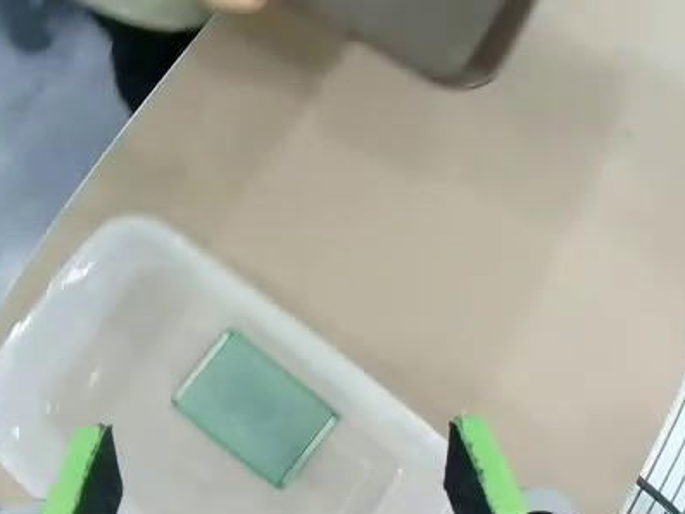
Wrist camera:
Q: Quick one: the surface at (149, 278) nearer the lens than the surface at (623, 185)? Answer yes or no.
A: yes
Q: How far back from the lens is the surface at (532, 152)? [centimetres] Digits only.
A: 57.9
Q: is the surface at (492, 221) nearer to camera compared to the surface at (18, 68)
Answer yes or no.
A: yes
